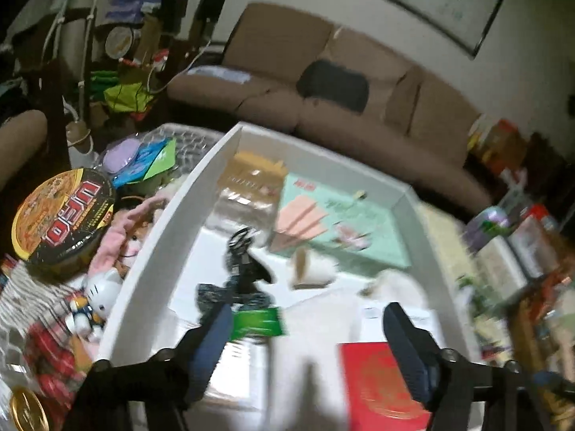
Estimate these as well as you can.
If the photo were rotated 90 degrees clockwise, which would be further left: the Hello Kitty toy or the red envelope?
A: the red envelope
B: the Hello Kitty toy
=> A
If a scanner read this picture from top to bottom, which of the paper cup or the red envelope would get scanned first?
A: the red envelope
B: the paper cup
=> B
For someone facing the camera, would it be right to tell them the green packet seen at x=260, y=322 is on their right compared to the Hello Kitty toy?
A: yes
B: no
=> B
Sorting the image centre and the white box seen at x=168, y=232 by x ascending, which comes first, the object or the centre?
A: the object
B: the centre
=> A
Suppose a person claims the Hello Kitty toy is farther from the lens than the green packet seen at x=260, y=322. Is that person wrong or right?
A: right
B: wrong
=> B
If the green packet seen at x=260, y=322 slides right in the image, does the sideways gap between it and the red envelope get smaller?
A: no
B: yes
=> B
